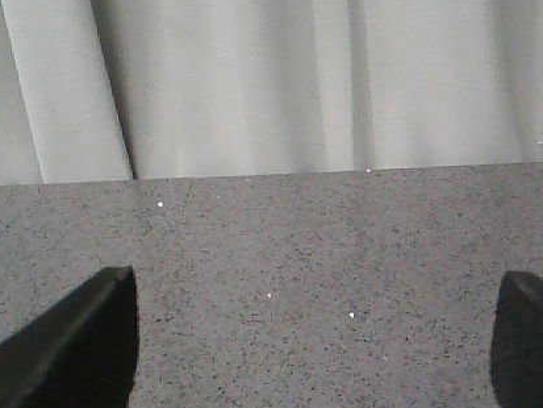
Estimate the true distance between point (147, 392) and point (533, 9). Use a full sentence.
Point (533, 9) lies at a distance from point (147, 392) of about 0.496 meters.
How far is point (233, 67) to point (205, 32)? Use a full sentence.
The straight-line distance between point (233, 67) and point (205, 32) is 0.044 meters.
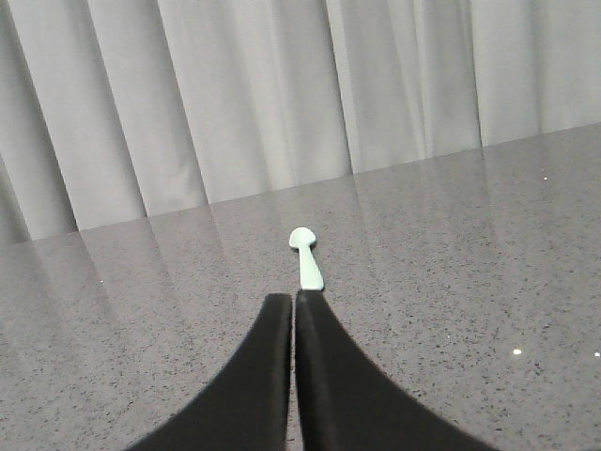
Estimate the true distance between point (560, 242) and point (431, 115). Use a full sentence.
Point (431, 115) lies at a distance from point (560, 242) of about 0.424 meters.
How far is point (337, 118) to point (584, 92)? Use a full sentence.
The straight-line distance between point (337, 118) and point (584, 92) is 0.426 meters.
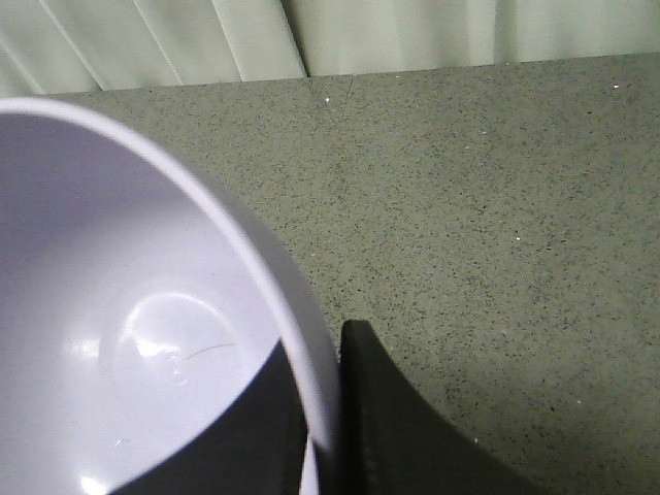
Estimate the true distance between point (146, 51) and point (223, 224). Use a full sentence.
Point (223, 224) lies at a distance from point (146, 51) of about 0.714 meters.
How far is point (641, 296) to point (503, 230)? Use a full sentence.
The straight-line distance between point (641, 296) and point (503, 230) is 0.119 meters.
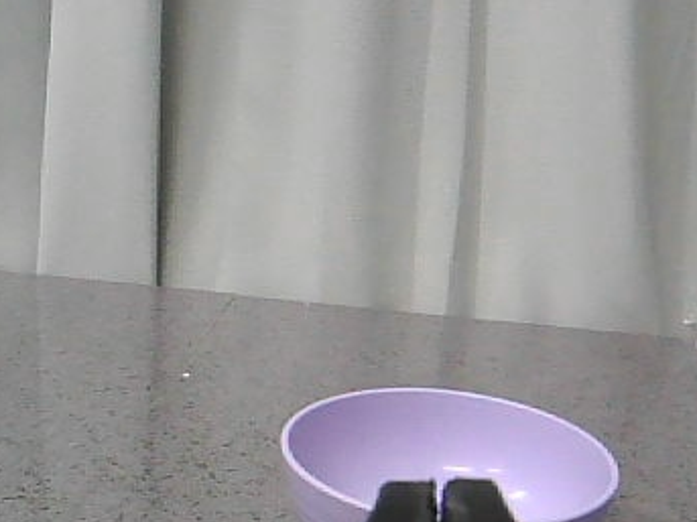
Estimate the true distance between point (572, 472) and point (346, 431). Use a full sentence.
Point (346, 431) lies at a distance from point (572, 472) of about 0.099 meters.
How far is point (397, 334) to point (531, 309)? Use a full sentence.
The straight-line distance between point (397, 334) and point (531, 309) is 0.137 meters.
